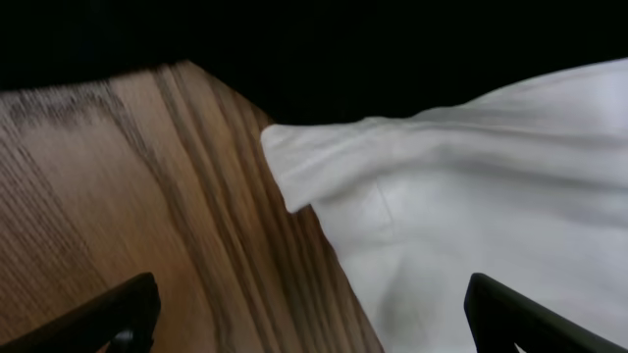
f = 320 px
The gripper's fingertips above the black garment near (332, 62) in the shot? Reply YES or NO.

NO.

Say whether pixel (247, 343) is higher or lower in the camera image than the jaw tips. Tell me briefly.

In the camera image, pixel (247, 343) appears lower than the jaw tips.

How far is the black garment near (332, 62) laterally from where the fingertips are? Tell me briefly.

Something like 0.8 cm to the right.

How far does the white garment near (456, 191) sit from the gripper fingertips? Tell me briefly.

9.9 cm from the fingertips.

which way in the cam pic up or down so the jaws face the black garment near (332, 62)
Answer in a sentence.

Camera frame says up.

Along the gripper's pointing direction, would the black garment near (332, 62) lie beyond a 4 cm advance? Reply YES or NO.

YES.

